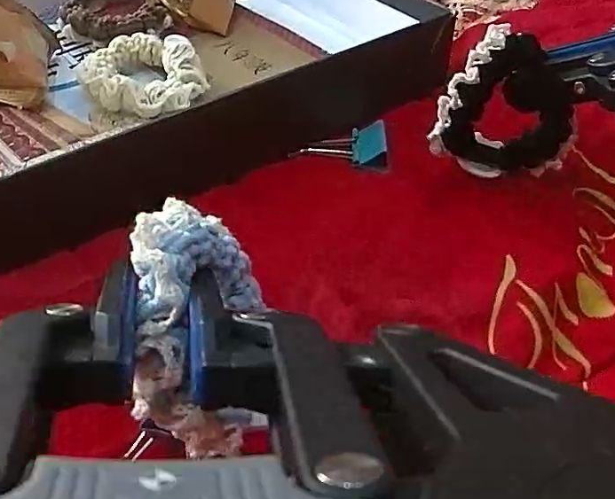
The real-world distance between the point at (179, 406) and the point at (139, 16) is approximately 27 cm.
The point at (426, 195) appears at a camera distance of 28 cm.
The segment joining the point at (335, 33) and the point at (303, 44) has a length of 2 cm.
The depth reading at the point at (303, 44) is 35 cm.
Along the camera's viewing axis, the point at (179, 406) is 14 cm out.
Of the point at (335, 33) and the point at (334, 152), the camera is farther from the point at (335, 33).
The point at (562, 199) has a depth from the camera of 28 cm.
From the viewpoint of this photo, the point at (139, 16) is 34 cm away.
